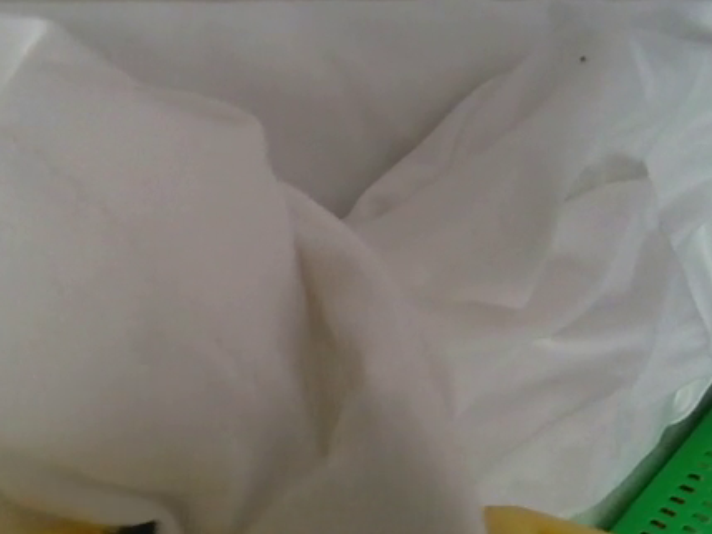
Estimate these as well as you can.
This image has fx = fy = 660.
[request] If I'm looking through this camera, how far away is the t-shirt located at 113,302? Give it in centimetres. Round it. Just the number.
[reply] 8
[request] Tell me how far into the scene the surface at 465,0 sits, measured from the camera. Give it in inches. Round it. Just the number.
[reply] 6
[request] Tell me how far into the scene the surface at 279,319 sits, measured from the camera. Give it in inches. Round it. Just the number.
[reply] 4
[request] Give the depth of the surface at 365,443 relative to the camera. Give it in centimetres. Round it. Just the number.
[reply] 9
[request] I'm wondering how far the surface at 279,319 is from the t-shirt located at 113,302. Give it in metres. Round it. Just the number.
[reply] 0.02
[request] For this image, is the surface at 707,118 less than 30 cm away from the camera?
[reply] Yes.
